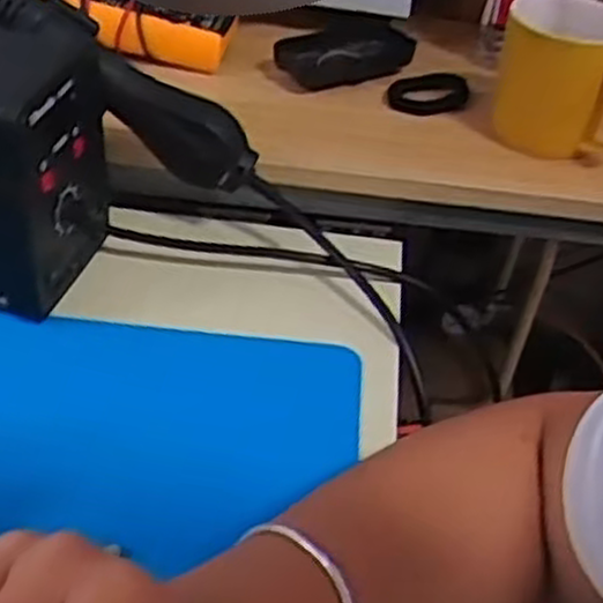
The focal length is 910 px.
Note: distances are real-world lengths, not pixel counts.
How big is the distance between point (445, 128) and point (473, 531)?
1.181ft

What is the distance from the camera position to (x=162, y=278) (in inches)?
23.40

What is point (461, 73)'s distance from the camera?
0.734 metres

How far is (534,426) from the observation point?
1.383 feet

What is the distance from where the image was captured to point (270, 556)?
1.064 feet

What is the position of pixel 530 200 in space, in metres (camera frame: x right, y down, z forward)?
(0.157, -0.069, 0.622)

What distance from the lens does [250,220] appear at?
639 mm

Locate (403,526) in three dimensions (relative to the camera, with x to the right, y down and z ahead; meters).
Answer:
(0.040, 0.087, 0.350)

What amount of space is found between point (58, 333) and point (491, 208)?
299mm

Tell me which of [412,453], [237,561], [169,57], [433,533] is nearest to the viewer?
[237,561]

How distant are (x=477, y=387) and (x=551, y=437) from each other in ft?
2.899

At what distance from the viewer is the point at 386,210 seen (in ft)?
2.061

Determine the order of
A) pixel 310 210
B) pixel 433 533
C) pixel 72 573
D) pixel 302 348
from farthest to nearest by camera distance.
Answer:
pixel 310 210 > pixel 302 348 > pixel 433 533 > pixel 72 573

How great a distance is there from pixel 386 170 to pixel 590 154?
15.0 centimetres

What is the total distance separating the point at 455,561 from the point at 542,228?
1.108 feet

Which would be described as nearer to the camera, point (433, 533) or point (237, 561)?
point (237, 561)

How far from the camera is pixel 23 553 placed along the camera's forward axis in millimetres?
227

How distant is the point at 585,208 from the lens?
621 mm

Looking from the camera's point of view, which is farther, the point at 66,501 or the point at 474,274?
the point at 474,274

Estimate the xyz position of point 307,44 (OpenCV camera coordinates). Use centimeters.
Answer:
(0.5, -20.0, 71.9)

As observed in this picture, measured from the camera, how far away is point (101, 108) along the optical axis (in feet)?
1.880

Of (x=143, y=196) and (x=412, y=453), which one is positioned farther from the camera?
(x=143, y=196)

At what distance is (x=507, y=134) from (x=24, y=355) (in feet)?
1.169
